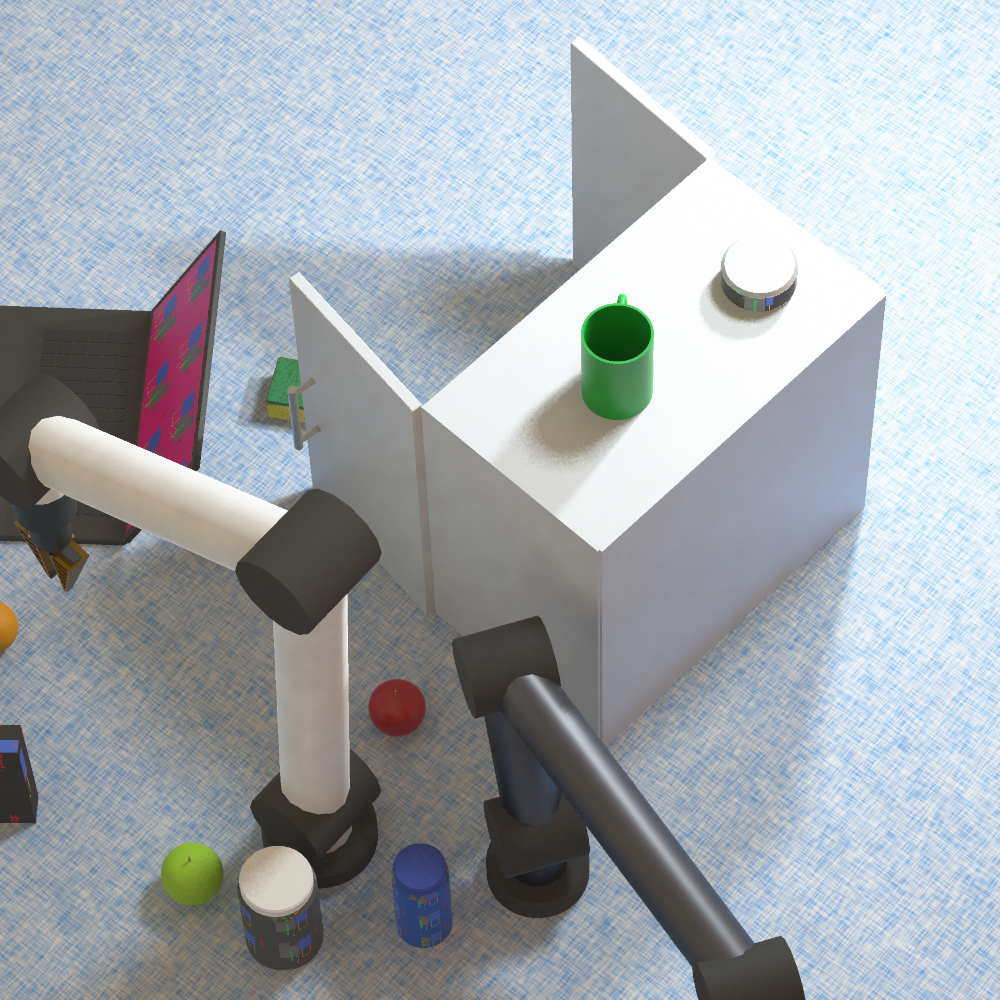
What's the camera depth reading for the jar seen at [280, 908] in feet? Roughly is fine.
That's 15 ft.
Camera-to-surface at [601, 748] range in feet? Roughly is fine.
Roughly 15 ft.
Estimate the camera's range to the surface at [522, 508]. [feet] Roughly is fine.
It's 15 ft away.
Please tell me the depth of the mug seen at [617, 360] as seen from the camera. [feet] Roughly is fine.
Roughly 15 ft from the viewpoint.
